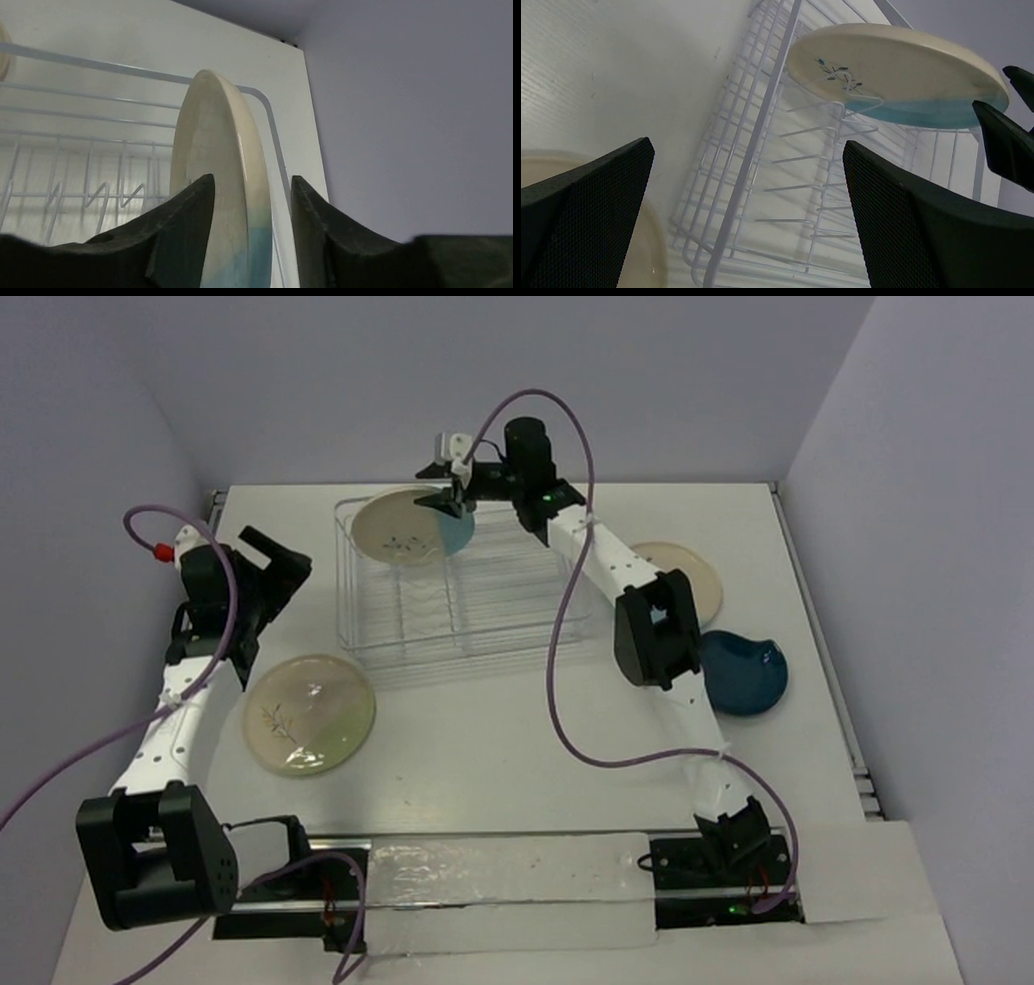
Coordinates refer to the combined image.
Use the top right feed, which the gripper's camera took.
1. For the next grasp on the tilted plate at (898, 72), shift left or shift right?
right
2. I need the approach-axis distance from the fingertips to the rack at (777, 119).
15.7 centimetres
3. Work out how far left or right the rack at (777, 119) is from the claw.
right 2.6 centimetres
